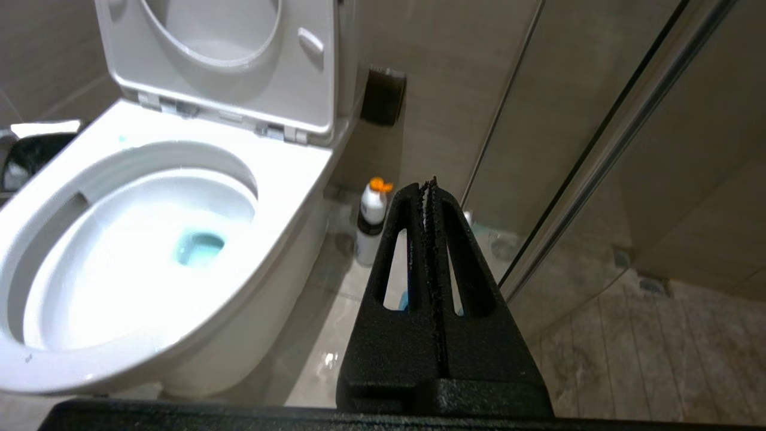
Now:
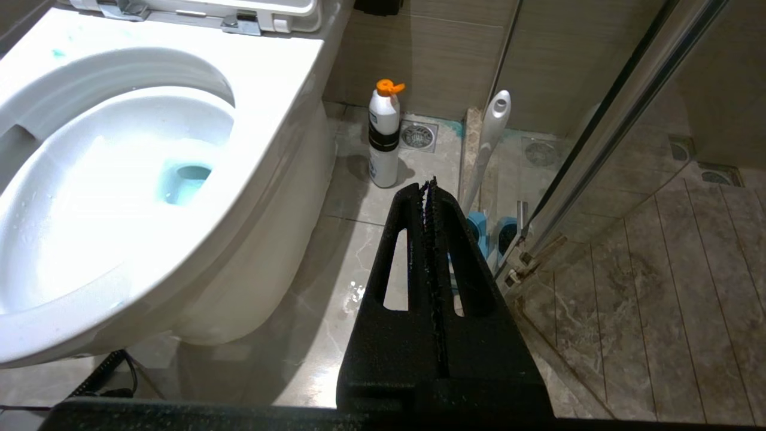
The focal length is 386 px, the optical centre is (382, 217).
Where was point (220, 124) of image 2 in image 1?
[237, 202]
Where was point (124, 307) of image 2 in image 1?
[156, 355]
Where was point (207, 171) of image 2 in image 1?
[217, 240]
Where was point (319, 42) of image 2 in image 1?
[329, 152]
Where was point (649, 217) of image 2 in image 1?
[592, 316]
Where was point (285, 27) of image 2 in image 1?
[304, 140]
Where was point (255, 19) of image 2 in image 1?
[282, 129]
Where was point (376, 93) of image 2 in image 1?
[368, 187]
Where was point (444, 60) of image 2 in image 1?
[427, 164]
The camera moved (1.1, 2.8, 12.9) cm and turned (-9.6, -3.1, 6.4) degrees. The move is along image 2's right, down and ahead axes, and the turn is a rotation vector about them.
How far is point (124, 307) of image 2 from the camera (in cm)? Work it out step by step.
In image 1: (156, 355)
Lens distortion: small
With the camera's turn undone = (156, 355) rotated by (9.6, 3.1, -6.4) degrees = (205, 304)
Shift in x = 205 − 124 = 81 px
Pixels from centre = 205 − 382 = -177 px
Depth = (focal length × move right − pixels from centre × move ahead) / shift = (386 × 1.1 − (-177) × 12.9) / 81 = (424.6 − (-2283.3)) / 81 = 2707.9 / 81 = 33.4 cm
